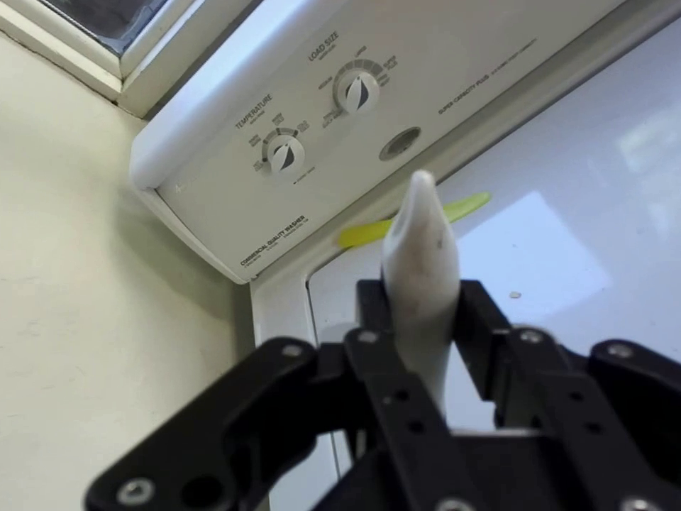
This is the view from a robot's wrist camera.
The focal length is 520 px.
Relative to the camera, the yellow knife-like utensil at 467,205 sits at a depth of 46.6 centimetres.
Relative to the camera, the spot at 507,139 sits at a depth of 47.2 centimetres.
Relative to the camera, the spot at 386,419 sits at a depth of 9.0 centimetres.
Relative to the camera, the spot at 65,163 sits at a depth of 59.6 centimetres.
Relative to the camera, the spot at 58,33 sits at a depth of 66.5 centimetres.
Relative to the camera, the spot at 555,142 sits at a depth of 43.6 centimetres.
